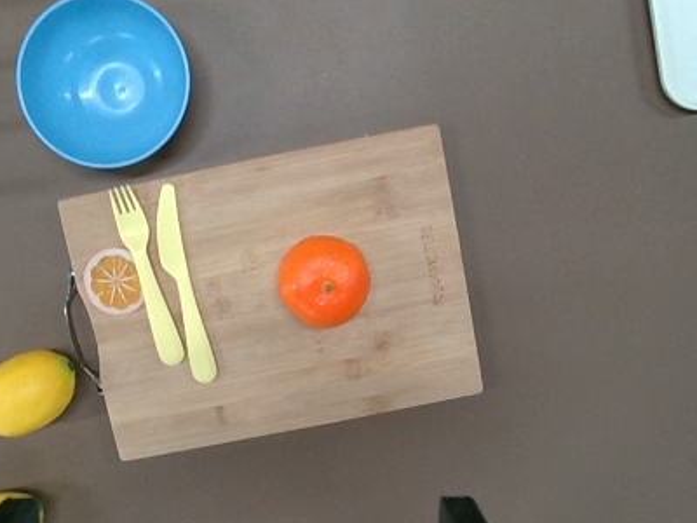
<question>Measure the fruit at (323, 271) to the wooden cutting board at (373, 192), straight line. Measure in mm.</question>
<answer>Somewhere around 93 mm.</answer>
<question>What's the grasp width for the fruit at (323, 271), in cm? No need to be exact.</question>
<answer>My estimate is 7 cm.</answer>
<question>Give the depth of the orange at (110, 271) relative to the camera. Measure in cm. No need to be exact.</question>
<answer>It's about 58 cm away.</answer>
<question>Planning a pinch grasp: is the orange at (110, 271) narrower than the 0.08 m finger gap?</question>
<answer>yes</answer>
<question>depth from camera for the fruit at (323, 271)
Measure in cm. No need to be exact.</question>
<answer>The camera is 53 cm from the fruit at (323, 271).</answer>
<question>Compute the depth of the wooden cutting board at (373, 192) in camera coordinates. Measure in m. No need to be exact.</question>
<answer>Looks like 0.57 m.</answer>
